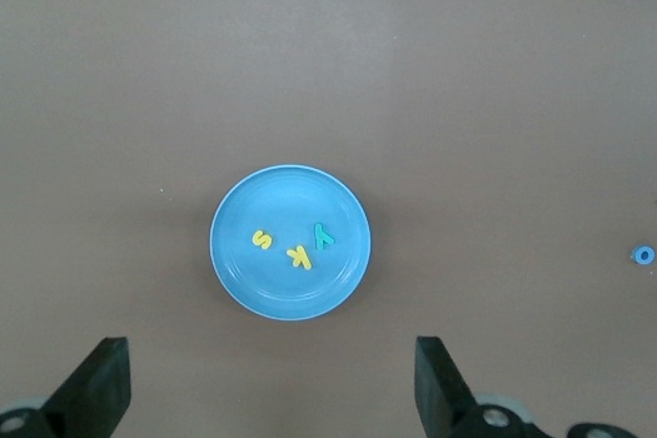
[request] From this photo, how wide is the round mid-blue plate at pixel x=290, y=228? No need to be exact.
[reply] 0.20 m.
